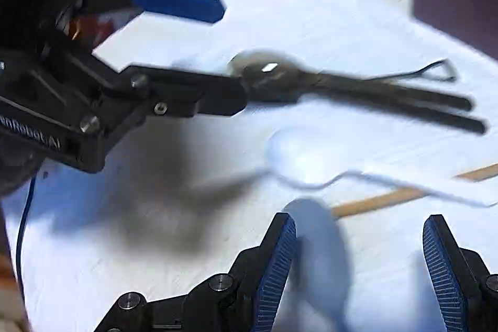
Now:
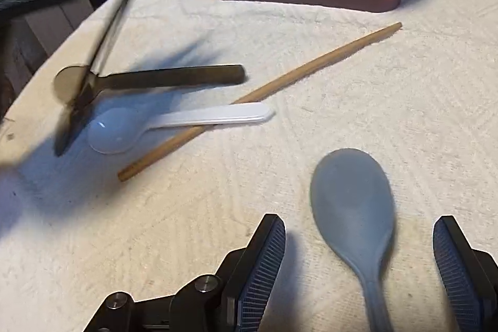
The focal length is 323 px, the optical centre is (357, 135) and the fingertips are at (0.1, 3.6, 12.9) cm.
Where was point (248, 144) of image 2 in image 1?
[469, 225]
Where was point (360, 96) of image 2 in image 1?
out of view
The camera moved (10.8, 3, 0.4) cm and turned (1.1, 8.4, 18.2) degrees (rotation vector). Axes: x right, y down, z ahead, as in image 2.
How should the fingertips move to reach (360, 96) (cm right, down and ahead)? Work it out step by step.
In image 1: out of view, so can't triangulate
Estimated depth ≈ 17.9 cm
Right of the camera = (x - centre x) · depth / focal length = (360 - 357) · 17.9 / 323 = 0.2 cm
Down from the camera = (y - centre y) · depth / focal length = (96 - 135) · 17.9 / 323 = -2.2 cm
From the fingertips = (right, down, depth) - fingertips = (0.2, -2.2, 17.9) - (0.1, 3.6, 12.9) = (0.1, -5.8, 5.0) cm
Is that point where the fingertips would close? no
